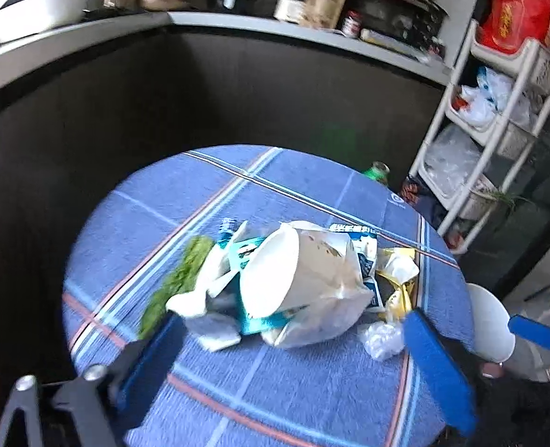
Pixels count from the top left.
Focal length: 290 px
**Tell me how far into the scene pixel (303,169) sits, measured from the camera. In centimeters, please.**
Approx. 53.1 centimeters.

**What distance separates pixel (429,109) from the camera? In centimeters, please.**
Approx. 113.3 centimeters.

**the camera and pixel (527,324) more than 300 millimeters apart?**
No.

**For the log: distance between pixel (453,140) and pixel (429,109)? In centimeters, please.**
Approx. 25.1 centimeters.

